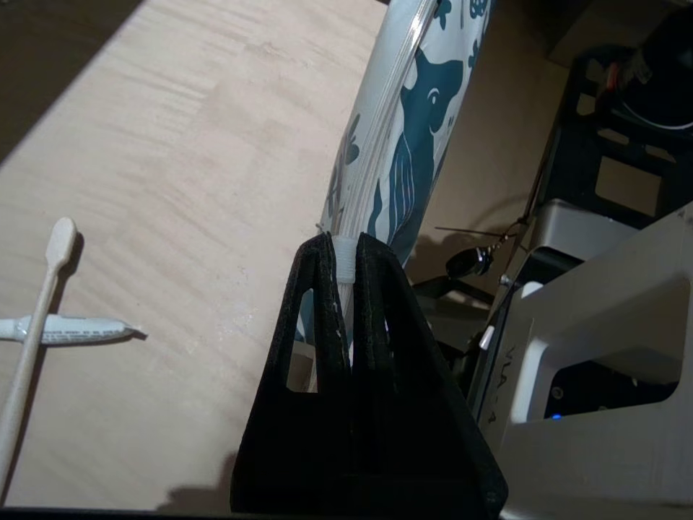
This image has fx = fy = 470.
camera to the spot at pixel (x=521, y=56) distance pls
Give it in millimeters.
1407 mm
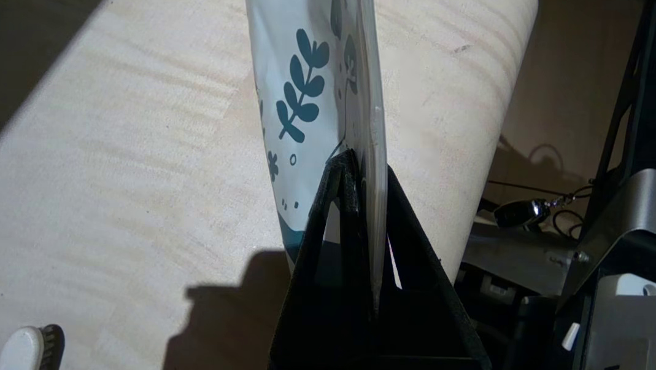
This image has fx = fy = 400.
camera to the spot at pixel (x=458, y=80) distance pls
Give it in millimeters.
198 mm
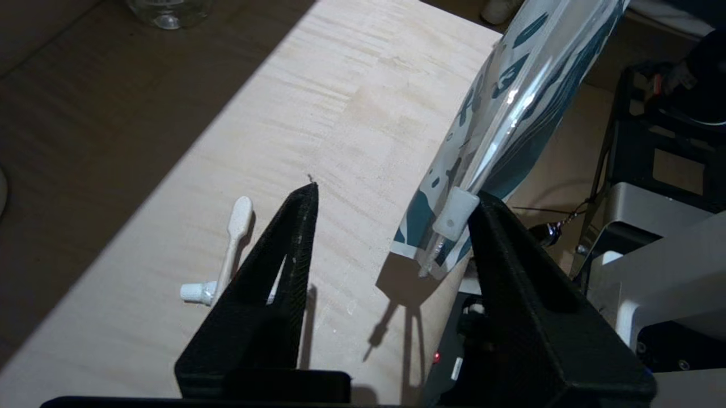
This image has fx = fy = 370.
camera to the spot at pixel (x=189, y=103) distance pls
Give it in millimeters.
269 mm
